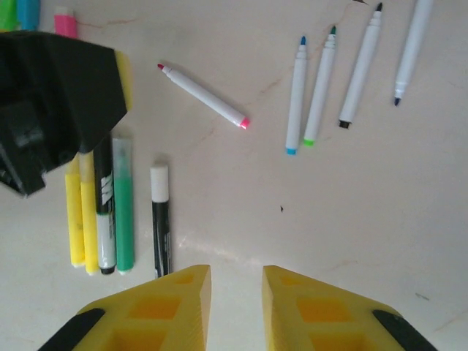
### A mislabeled point sits on the black pen @ (x=159, y=171) although it was supposed to mark the white pen @ (x=371, y=36). Is the mistake an offset to the left or right?
a. left b. right
a

### For someone behind the camera facing the same way, is the white pen @ (x=371, y=36) on their left-hand side?
a. no b. yes
a

